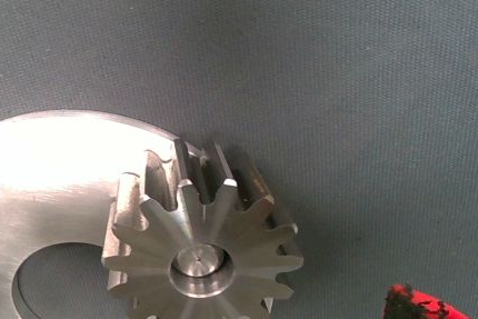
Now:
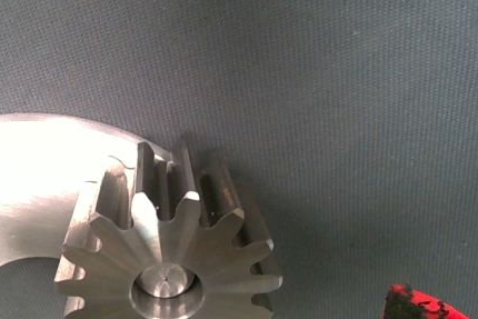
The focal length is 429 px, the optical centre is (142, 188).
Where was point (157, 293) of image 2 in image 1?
[190, 273]
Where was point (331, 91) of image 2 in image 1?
[345, 99]
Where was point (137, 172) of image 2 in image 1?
[178, 163]
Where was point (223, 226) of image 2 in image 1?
[256, 210]
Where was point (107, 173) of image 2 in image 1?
[148, 164]
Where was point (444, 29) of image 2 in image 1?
[445, 47]
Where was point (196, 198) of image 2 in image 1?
[234, 184]
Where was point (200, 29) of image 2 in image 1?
[233, 40]
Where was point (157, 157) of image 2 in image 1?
[190, 152]
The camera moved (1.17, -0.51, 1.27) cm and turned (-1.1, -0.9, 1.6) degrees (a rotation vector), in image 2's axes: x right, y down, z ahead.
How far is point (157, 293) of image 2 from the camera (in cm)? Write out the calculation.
Same point in image 1: (190, 273)
Lens distortion: small
Corrected for the turn = (190, 273) rotated by (1.1, 0.9, -1.6) degrees = (199, 263)
Parallax in x = 199 - 157 = 42 px
Pixels from centre = 199 - 142 = 57 px
Depth = (focal length * move right - pixels from centre * move ahead) / parallax = (429 * 1.17 - 57 * 1.27) / 42 = (501.93 - 72.39) / 42 = 429.54 / 42 = 10.2 cm
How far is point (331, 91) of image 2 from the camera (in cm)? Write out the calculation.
Same point in image 1: (345, 99)
Lens distortion: small
Corrected for the turn = (345, 99) rotated by (1.1, 0.9, -1.6) degrees = (351, 84)
Parallax in x = 351 - 331 = 20 px
Pixels from centre = 351 - 142 = 209 px
Depth = (focal length * move right - pixels from centre * move ahead) / parallax = (429 * 1.17 - 209 * 1.27) / 20 = (501.93 - 265.43) / 20 = 236.5 / 20 = 11.8 cm
